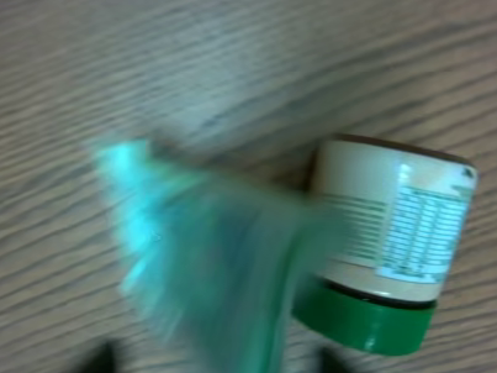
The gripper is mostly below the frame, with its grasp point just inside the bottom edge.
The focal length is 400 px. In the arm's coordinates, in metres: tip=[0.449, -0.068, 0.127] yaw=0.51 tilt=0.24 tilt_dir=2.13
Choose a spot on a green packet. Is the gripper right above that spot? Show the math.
Green packet: pixel (228, 241)
Going straight down, the gripper lands at: (225, 235)
Gap right in the image ≈ 0.002 m
Gap up in the image ≈ -0.003 m
Image right, in the arm's axes = (cos(yaw), sin(yaw)) = (cos(0.51), sin(0.51)) = (0.873, 0.488)
Image up, in the arm's axes = (-sin(yaw), cos(yaw)) = (-0.488, 0.873)
Move = gap right * image right + gap up * image up = 0.002 * (0.873, 0.488) + (-0.003) * (-0.488, 0.873) = (0.003, -0.002) m
Goal = tip + move = (0.449, -0.068) + (0.003, -0.002) = (0.452, -0.070) m
Length of the move = sqrt(0.003^2 + (-0.002)^2) = 0.004 m
Lined up (within 0.02 m)? 0.004 < 0.02, so yes
